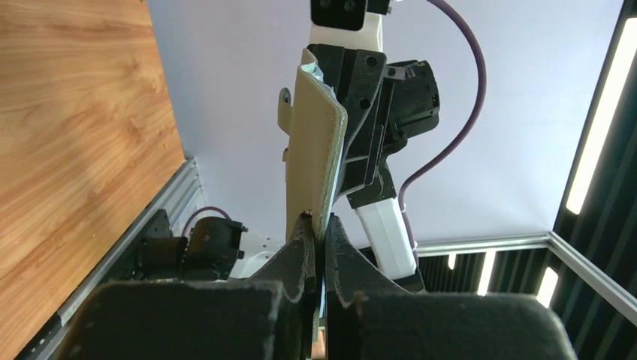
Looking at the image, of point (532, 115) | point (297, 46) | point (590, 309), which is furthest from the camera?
point (590, 309)

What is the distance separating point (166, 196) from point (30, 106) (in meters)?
0.295

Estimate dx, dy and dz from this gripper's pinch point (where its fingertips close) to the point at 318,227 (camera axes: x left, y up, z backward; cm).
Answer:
(0.1, 0.1, 3.0)

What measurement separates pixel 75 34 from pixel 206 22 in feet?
0.937

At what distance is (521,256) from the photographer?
285.9cm

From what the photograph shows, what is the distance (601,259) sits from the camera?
6.558 feet

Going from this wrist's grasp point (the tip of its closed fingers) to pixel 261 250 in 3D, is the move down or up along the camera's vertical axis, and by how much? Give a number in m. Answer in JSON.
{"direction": "down", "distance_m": 0.083}

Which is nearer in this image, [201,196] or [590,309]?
[201,196]

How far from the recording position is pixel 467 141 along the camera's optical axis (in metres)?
0.764

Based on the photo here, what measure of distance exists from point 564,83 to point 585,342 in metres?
2.399

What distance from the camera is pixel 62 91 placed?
1.151 ft

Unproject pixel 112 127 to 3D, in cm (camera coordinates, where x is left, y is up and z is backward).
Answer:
(28.9, 7.7, -43.8)

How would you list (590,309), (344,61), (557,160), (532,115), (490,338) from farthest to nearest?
(590,309) → (557,160) → (532,115) → (344,61) → (490,338)

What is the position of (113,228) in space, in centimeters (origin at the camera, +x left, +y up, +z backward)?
(27.9, -6.0, -42.5)

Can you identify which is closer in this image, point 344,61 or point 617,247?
point 344,61

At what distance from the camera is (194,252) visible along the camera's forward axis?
1.452 feet

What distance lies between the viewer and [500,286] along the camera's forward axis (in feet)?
10.455

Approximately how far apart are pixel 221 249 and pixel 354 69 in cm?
32.7

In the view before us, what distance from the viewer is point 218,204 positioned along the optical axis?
80.1cm

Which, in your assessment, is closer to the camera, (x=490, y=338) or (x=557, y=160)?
(x=490, y=338)

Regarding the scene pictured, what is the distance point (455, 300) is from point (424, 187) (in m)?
0.813

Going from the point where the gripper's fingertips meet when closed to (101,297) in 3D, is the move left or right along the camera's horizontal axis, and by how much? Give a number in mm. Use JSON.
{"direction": "left", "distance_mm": 22}

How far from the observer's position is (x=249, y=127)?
2.361 ft

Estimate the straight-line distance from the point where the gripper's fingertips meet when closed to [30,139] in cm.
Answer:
32.6

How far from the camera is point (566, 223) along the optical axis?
2218 millimetres

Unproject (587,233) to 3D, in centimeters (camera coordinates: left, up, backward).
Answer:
(-171.3, -32.9, -208.7)

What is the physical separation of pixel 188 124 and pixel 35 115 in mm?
393
